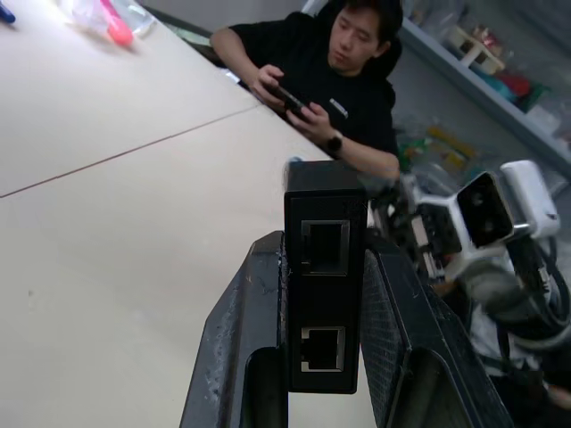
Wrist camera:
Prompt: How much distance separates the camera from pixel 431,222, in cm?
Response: 22.9 centimeters

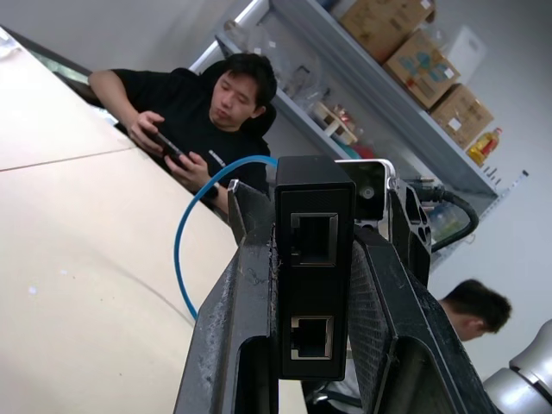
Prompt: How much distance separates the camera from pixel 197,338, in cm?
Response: 6.1 centimeters

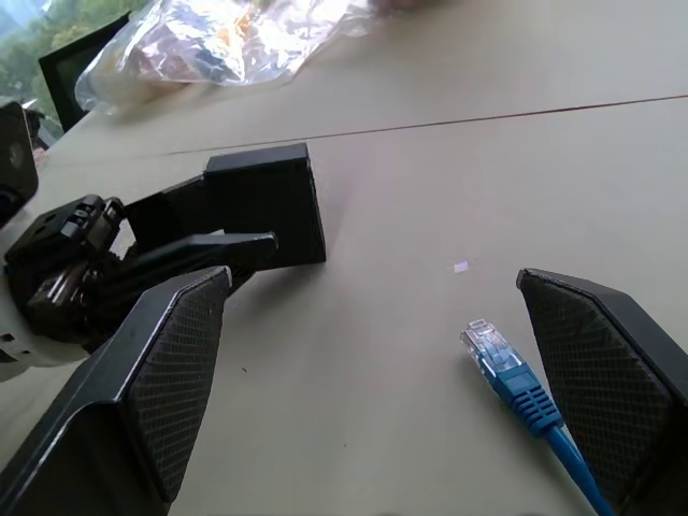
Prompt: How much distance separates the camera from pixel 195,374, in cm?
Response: 7.5 centimeters

